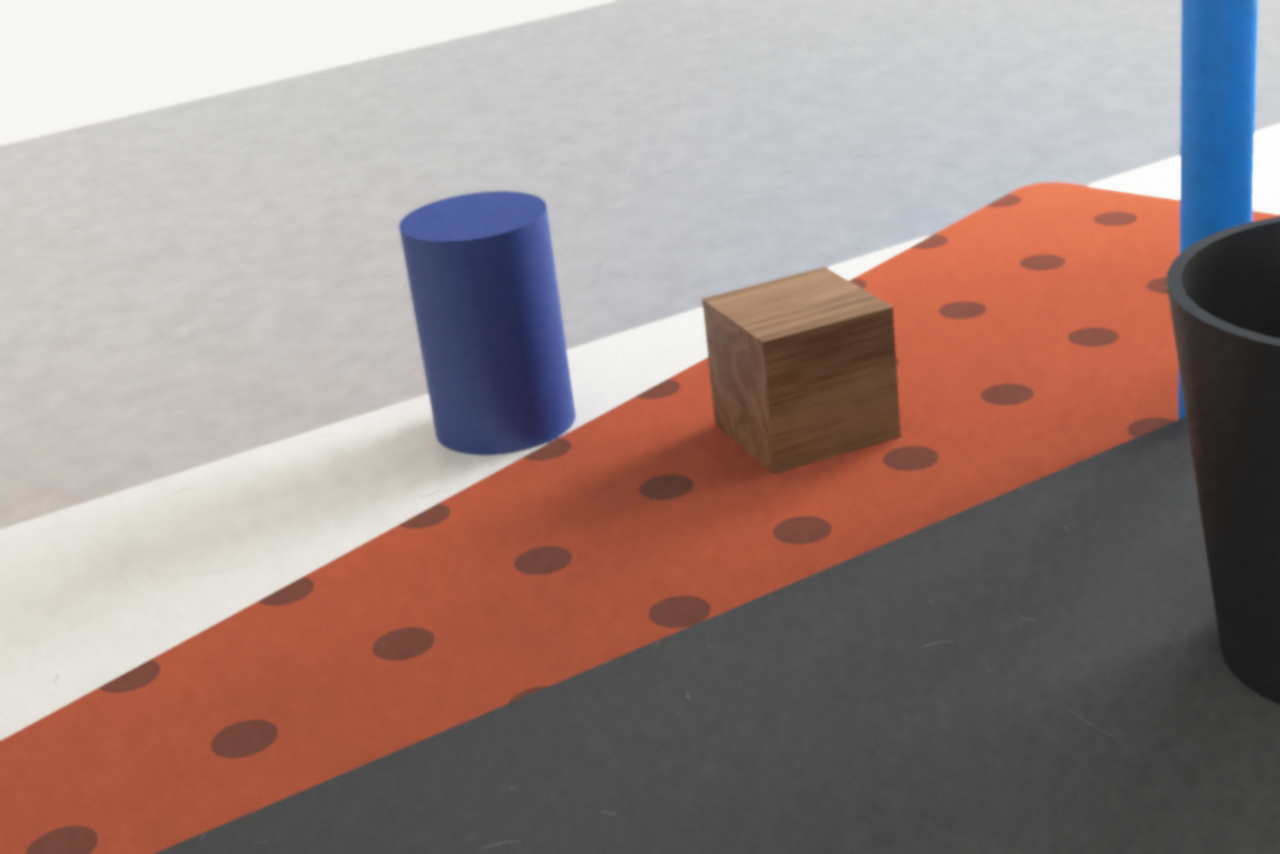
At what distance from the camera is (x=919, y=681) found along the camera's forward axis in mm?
431

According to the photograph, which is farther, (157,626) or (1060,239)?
(1060,239)

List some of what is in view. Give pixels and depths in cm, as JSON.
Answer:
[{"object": "cylinder", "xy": [489, 321], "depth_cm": 57.1}]

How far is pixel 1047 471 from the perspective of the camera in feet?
1.756

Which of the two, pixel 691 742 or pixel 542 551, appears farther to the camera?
pixel 542 551

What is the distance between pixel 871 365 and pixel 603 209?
3.172 meters

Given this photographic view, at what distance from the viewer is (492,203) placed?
589 millimetres

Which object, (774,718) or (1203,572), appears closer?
(774,718)

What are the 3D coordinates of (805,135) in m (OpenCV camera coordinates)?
(0.351, -0.619, 3.992)

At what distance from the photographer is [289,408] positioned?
2.970 m

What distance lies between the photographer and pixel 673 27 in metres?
5.026

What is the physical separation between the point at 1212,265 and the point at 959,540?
10.8cm

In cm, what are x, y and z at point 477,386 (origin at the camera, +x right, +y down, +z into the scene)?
(-5.0, -1.2, 58.0)

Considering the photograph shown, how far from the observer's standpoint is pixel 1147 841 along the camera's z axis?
371 millimetres

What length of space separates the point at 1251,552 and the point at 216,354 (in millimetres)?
2957

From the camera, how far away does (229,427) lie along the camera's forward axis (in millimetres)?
2928

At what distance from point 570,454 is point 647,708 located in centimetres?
16.0

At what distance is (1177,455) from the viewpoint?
517 mm
